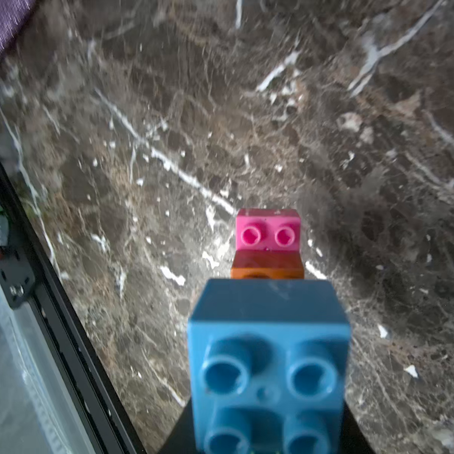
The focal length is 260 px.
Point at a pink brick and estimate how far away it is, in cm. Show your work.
Position in the image: (266, 229)
Edge pixels: (236, 228), (299, 230)
Apparent size = sqrt((299 - 236)^2 + (230 - 228)^2) = 63 px
Physical size ≈ 3.1 cm
Depth = focal length * physical size / apparent size = 260 * 3.1 / 63 = 12.8 cm
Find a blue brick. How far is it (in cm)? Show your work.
Position in the image: (269, 331)
Edge pixels: (190, 366), (346, 366)
Apparent size = 346 - 190 = 156 px
Physical size ≈ 3.2 cm
Depth = focal length * physical size / apparent size = 260 * 3.2 / 156 = 5.3 cm
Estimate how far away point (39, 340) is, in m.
0.314
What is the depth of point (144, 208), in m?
0.253
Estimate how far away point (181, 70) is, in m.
0.234
